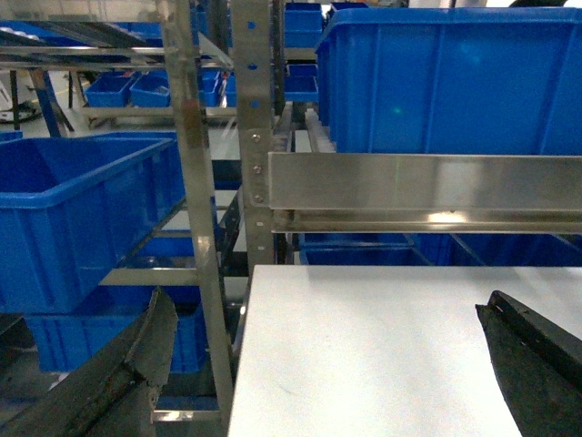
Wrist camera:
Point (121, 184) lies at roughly 24 in from the camera.
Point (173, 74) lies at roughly 18 in from the camera.
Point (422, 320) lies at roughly 18 in from the camera.
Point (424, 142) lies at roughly 17 in from the camera.
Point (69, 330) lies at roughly 35 in from the camera.
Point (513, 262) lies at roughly 51 in from the camera.
